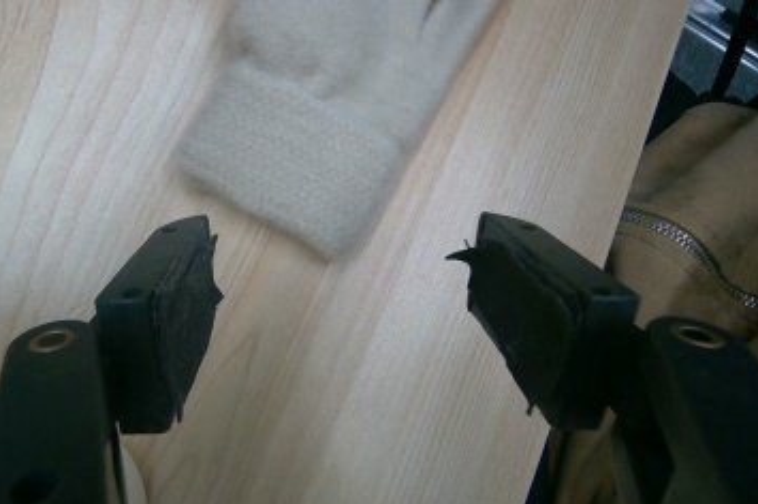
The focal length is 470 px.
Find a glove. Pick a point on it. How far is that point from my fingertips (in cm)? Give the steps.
Where the fingertips would meet: pixel (332, 236), depth ~ 10.8 cm
Glove: pixel (304, 137), depth ~ 17.3 cm
Forward = object depth - fingertip depth = 17.3 - 10.8 = 6.5 cm
Right of the fingertips ~ -0.8 cm
Down from the fingertips ~ -4.0 cm
Total distance = sqrt(forward**2 + right**2 + down**2) = sqrt(6.5**2 + (-0.8)**2 + (-4.0)**2) = 7.7 cm
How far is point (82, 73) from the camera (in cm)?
18.3
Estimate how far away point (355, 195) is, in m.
0.175
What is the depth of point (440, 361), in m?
0.186
